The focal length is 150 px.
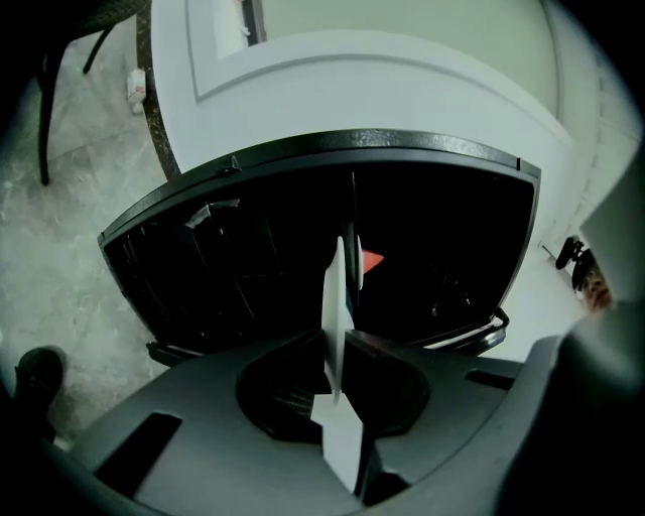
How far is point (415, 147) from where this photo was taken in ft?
0.41

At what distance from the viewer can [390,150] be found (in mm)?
127

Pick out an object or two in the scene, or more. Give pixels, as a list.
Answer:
- plate [351,257]

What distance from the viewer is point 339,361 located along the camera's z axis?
3.39 inches
